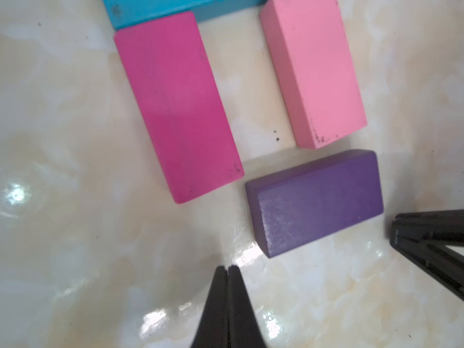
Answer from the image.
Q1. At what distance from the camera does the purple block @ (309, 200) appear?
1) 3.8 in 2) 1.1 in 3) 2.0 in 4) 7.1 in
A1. 1

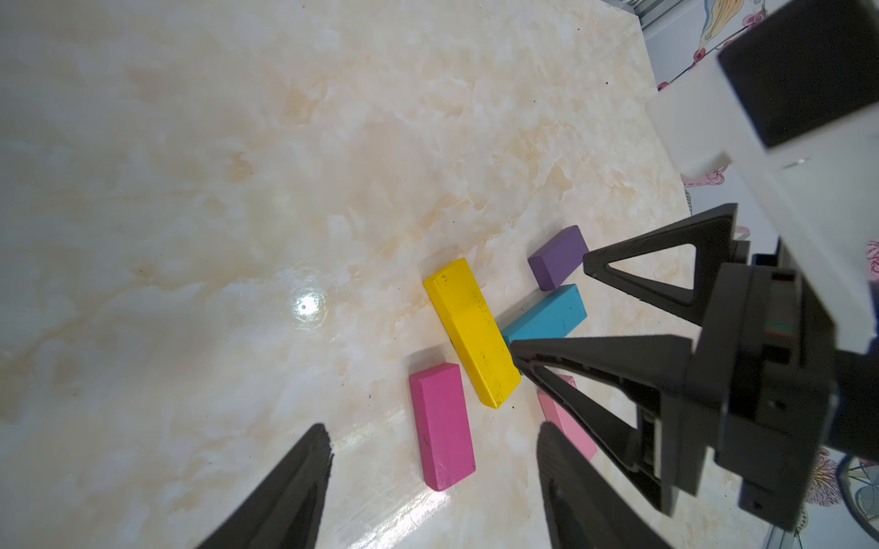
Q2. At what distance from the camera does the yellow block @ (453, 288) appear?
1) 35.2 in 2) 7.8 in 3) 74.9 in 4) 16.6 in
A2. 2

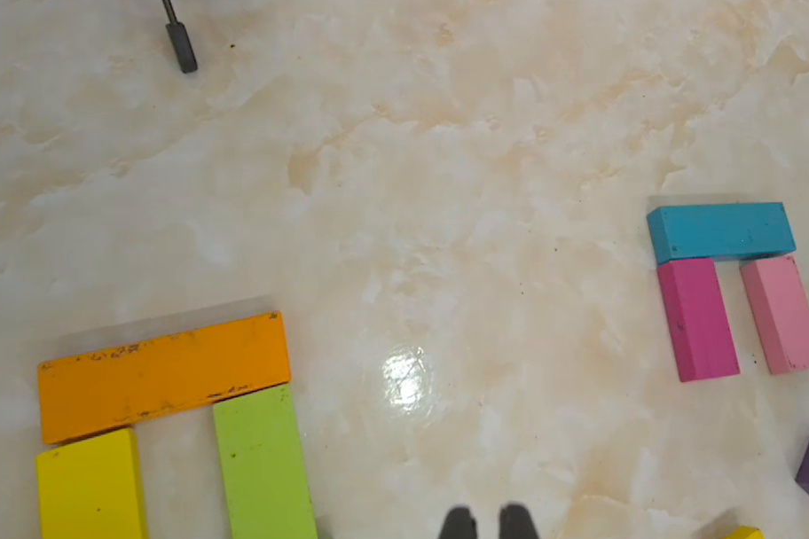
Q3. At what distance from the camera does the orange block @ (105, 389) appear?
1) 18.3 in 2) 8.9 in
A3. 2

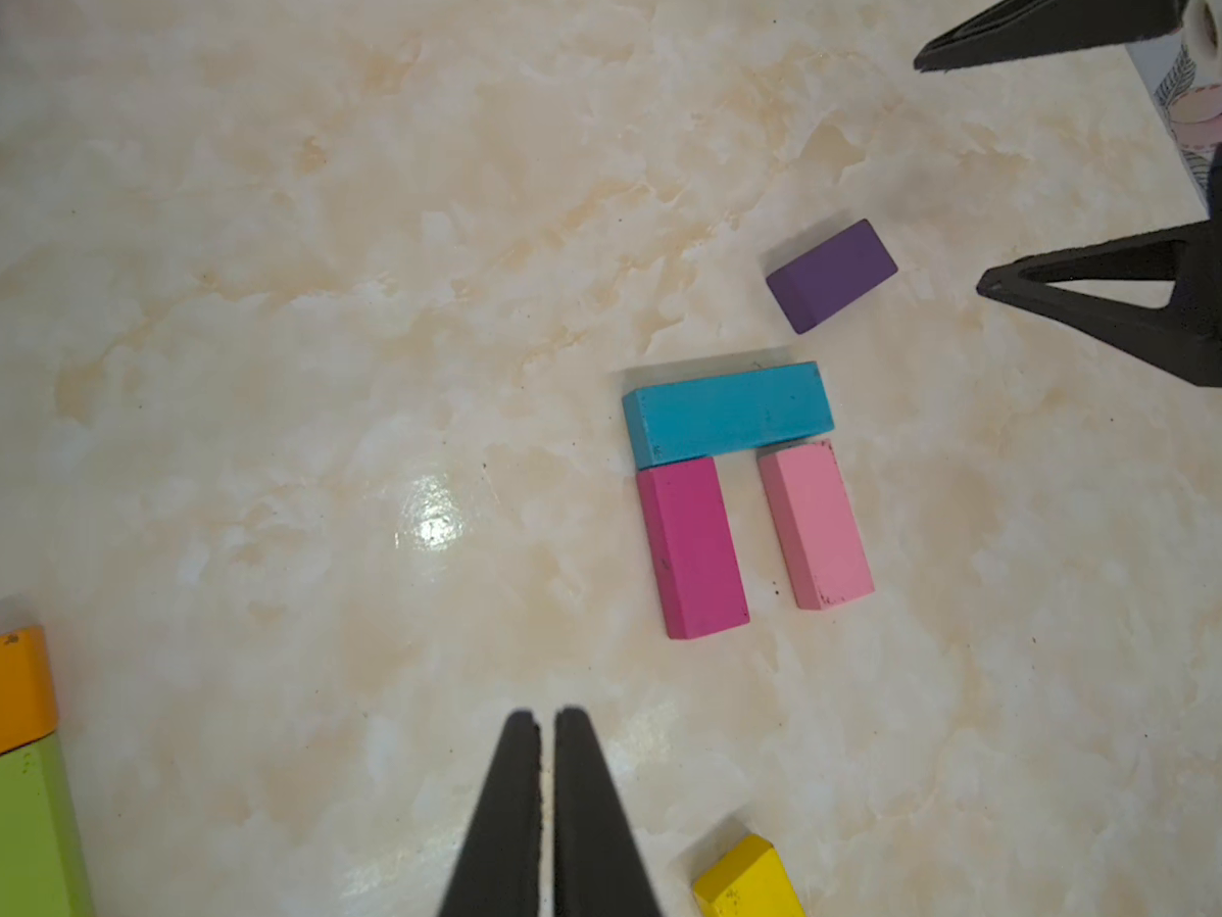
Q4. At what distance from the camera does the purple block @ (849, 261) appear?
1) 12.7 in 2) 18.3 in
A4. 1

